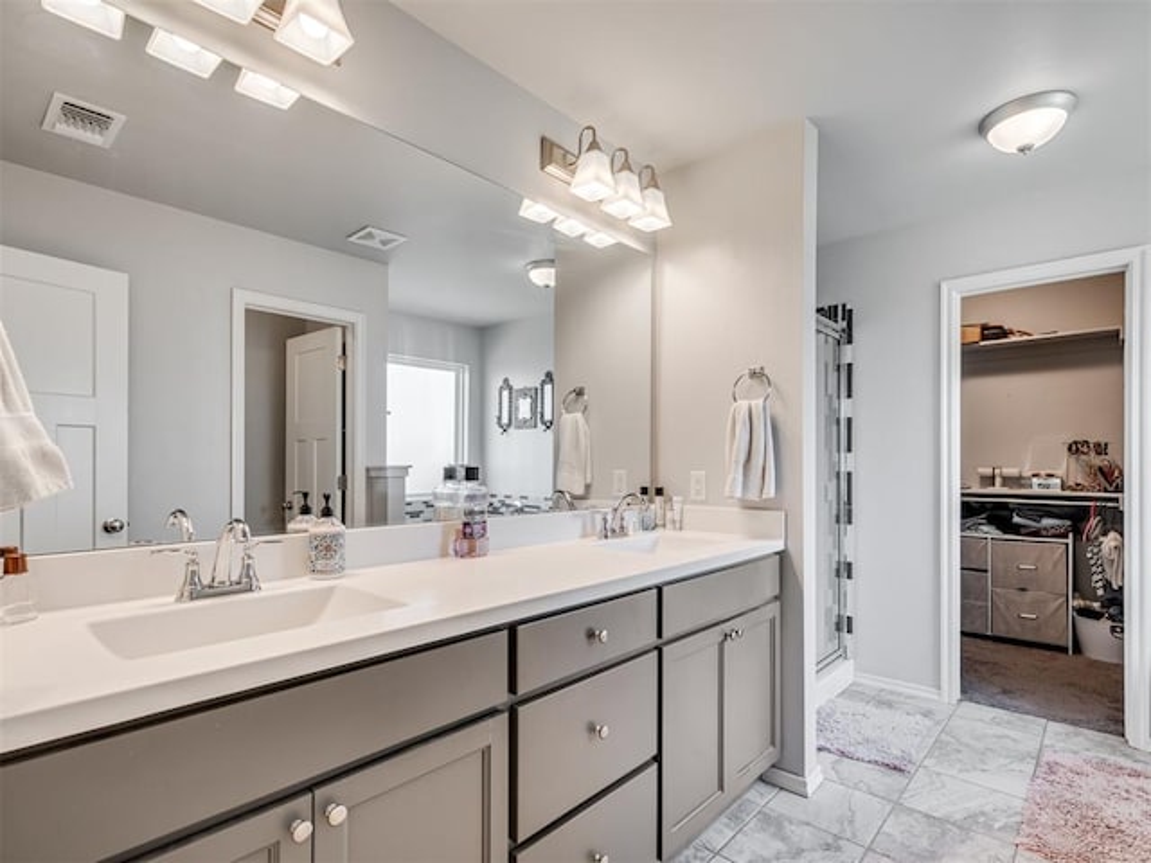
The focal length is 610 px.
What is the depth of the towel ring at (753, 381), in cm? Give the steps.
Edges: (732, 386), (772, 386)
Real span ≈ 14.7 cm
Span in the image = 772 − 732 = 40 px
Distance from the camera = focal length × real span / span in the image = 610 × 14.7 / 40 = 224.2 cm
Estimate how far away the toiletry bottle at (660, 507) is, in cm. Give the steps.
Edges: (659, 486), (662, 528)
Real span ≈ 17.4 cm
Span in the image = √((662 − 659)² + (528 − 486)²) = 42 px
Distance from the camera = focal length × real span / span in the image = 610 × 17.4 / 42 = 252.7 cm
